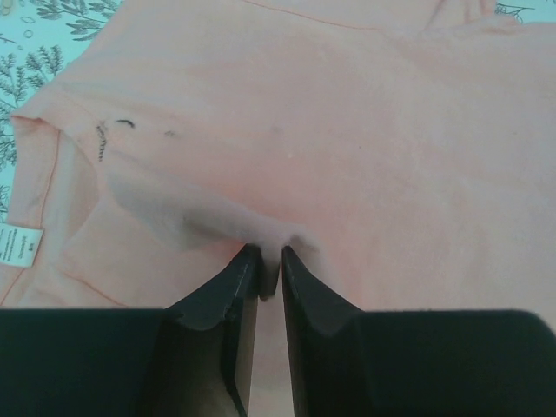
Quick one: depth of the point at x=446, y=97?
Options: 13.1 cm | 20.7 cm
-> 20.7 cm
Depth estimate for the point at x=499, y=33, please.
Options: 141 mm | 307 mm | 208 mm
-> 208 mm
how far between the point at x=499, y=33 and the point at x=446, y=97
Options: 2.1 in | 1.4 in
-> 2.1 in
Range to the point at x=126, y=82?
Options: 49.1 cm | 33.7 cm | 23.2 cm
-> 23.2 cm
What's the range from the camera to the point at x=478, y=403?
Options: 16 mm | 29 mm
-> 29 mm
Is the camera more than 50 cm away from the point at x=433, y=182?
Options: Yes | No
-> No
